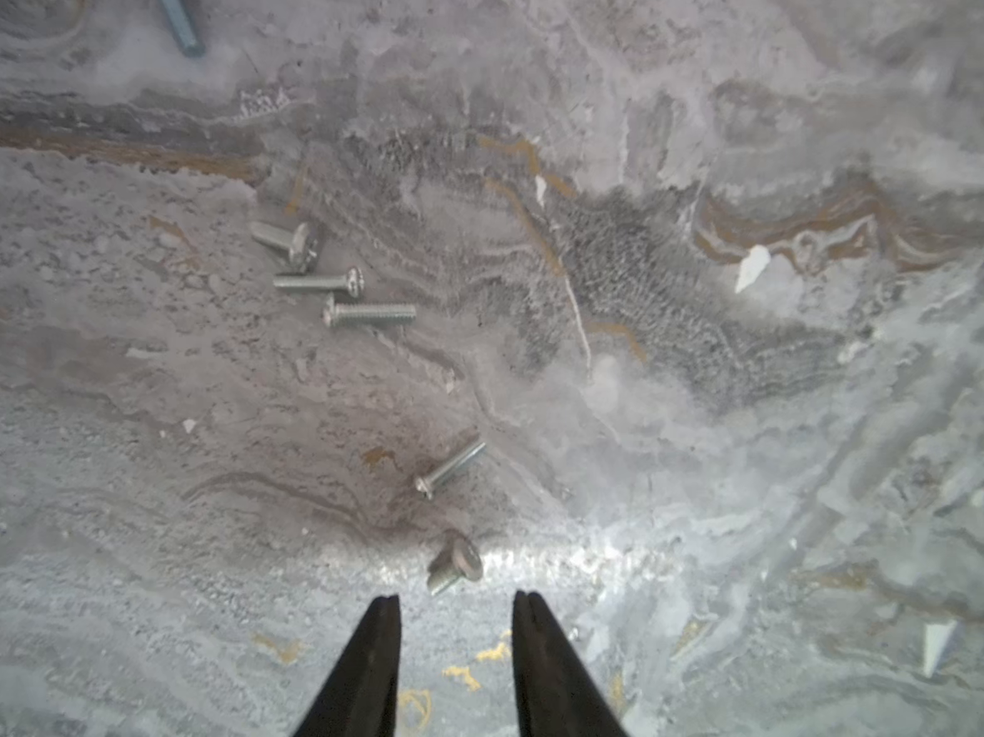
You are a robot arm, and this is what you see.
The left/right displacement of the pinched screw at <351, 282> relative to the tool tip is 26 millimetres left.
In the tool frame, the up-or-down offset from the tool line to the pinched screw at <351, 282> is 59 millimetres up.
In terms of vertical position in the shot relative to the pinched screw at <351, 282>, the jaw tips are further down.
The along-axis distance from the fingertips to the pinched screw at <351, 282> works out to 39 millimetres.
